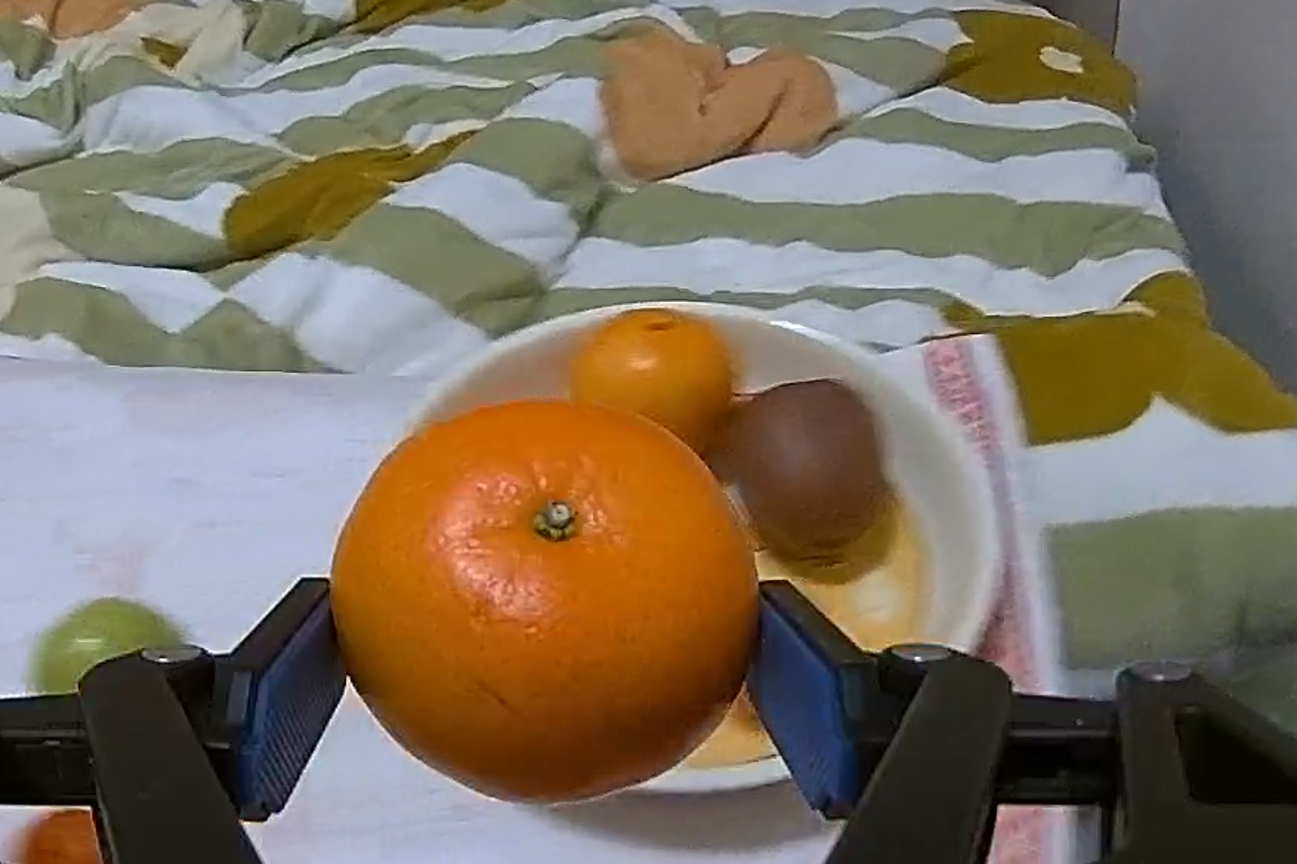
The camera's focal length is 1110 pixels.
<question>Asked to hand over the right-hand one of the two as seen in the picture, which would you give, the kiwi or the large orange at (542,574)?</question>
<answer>the kiwi</answer>
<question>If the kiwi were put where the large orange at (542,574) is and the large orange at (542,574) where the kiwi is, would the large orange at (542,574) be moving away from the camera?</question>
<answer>yes</answer>
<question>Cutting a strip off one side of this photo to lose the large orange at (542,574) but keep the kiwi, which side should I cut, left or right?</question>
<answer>left</answer>
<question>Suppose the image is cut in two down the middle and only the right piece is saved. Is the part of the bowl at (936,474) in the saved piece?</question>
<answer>yes</answer>
